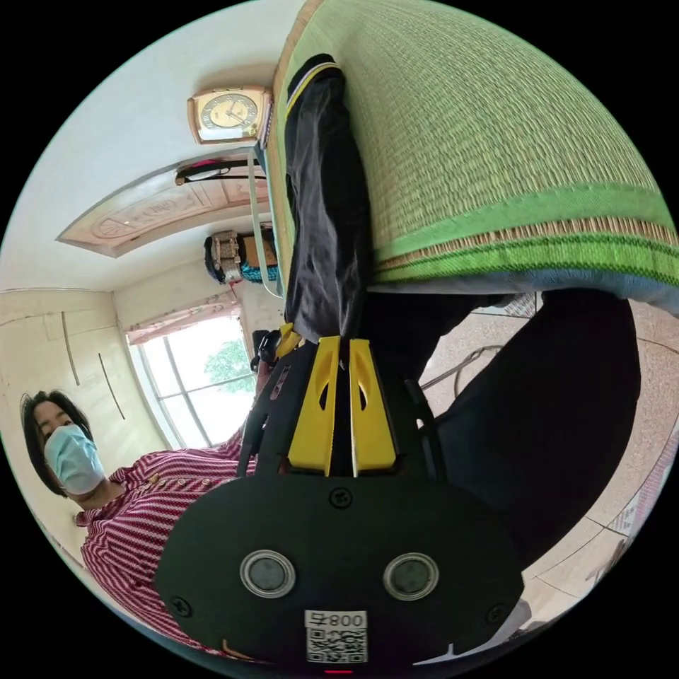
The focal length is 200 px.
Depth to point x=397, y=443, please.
64 millimeters
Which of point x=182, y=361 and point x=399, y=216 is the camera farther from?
point x=182, y=361
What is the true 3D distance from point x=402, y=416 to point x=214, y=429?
3748 millimeters
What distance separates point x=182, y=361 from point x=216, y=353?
594 millimeters
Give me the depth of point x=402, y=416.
73 millimeters
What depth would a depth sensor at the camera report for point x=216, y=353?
2598 millimeters
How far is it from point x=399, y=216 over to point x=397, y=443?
144 millimeters
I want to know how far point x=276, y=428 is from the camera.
68 millimeters
